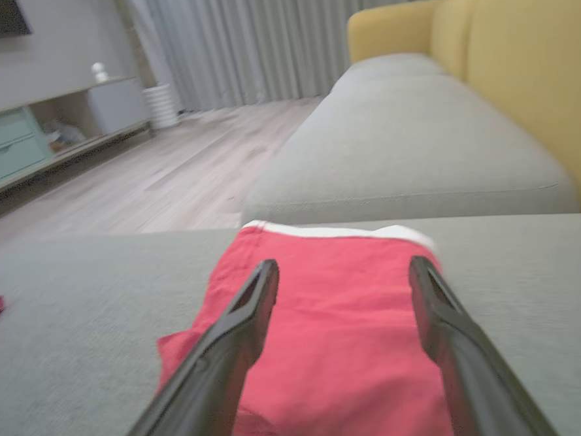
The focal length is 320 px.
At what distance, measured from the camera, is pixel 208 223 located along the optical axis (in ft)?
4.291

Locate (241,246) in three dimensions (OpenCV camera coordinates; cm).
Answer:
(-3.6, 2.2, 24.7)

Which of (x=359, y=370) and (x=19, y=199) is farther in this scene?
(x=19, y=199)

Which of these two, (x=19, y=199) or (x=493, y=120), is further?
(x=19, y=199)

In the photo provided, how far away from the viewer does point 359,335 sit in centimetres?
14.9

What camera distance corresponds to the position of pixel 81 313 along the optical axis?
0.304 metres

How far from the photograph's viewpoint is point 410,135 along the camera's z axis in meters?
0.603

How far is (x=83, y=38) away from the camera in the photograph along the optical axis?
2801 millimetres

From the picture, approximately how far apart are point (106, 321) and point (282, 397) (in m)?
0.214

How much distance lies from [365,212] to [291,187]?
0.442 feet

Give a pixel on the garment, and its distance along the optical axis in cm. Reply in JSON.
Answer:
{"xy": [339, 327], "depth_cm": 15.6}

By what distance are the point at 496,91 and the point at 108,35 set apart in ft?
10.609

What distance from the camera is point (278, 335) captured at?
162 mm

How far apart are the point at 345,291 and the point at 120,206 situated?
1.710m

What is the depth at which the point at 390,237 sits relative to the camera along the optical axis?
0.721 feet

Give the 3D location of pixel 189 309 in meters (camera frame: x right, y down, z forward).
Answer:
(-0.080, 0.074, 0.269)

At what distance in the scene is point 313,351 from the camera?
14.5 cm

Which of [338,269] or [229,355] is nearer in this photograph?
[229,355]
